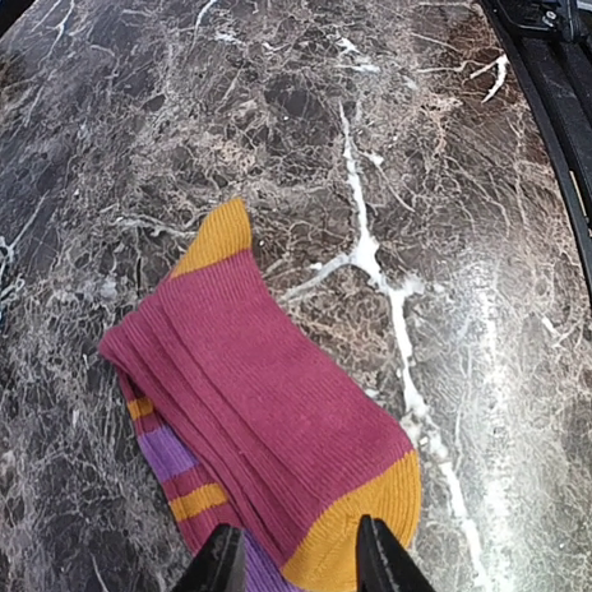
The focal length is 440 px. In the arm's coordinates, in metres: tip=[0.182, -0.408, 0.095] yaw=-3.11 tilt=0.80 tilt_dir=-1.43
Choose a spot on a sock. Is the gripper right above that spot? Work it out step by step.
Sock: pixel (308, 458)
Where the gripper would land: (320, 512)
Gap right in the picture: about -0.004 m
Gap up in the picture: about 0.021 m
Picture right, in the arm's axes = (cos(yaw), sin(yaw)) = (cos(-3.11), sin(-3.11)) = (-1.000, -0.032)
Picture up, in the arm's axes = (-sin(yaw), cos(yaw)) = (0.032, -1.000)
Move = gap right * picture right + gap up * picture up = -0.004 * (-1.000, -0.032) + 0.021 * (0.032, -1.000) = (0.005, -0.021) m
New position = tip + move = (0.182, -0.408) + (0.005, -0.021) = (0.187, -0.429) m
Length of the move = sqrt(0.005^2 + (-0.021)^2) = 0.022 m
Lined up (within 0.02 m)? 0.022 >= 0.02, so no
